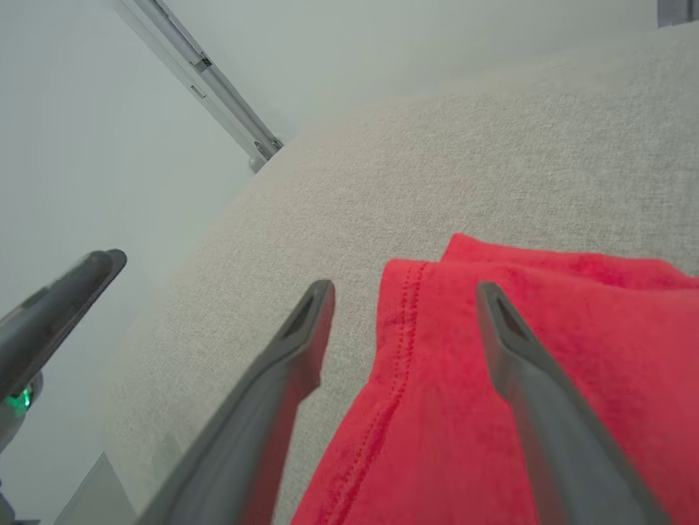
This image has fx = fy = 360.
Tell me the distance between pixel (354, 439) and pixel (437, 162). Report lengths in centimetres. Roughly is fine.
Just about 21cm.
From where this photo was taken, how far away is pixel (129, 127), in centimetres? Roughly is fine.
Estimated at 67cm.
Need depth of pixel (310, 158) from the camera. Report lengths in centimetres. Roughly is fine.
Depth: 44cm.
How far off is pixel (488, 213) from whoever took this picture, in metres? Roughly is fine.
The depth is 0.21m.
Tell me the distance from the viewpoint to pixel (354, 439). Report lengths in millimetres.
Looks like 136mm.
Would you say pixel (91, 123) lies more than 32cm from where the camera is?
yes
